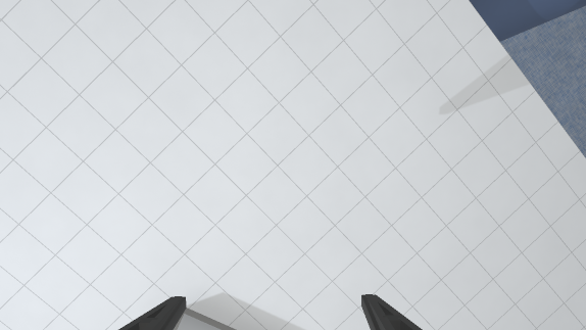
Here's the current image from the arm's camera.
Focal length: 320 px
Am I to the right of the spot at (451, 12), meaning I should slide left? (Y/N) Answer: N
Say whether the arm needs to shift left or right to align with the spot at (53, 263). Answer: left
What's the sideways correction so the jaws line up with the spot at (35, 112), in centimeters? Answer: left by 22.1 centimeters
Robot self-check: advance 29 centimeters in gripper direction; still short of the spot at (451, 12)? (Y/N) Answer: N
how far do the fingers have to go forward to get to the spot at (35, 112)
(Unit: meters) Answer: 0.159 meters
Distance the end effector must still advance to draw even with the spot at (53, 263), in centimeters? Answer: 15.4 centimeters
